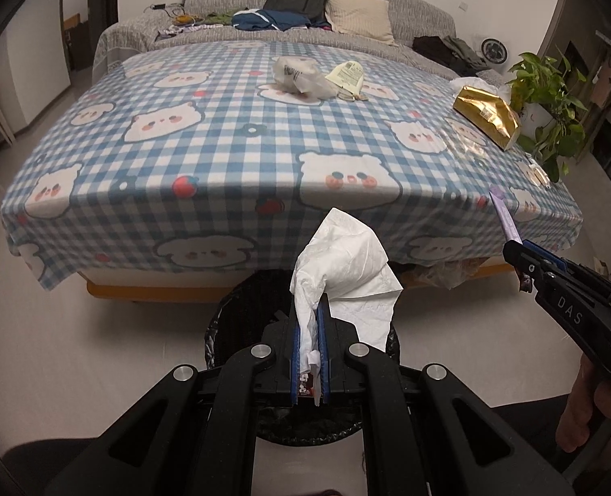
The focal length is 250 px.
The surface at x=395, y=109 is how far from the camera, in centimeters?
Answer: about 34.1 centimetres
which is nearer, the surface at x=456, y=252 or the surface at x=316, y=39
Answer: the surface at x=456, y=252
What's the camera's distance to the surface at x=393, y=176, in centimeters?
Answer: about 23.7 centimetres
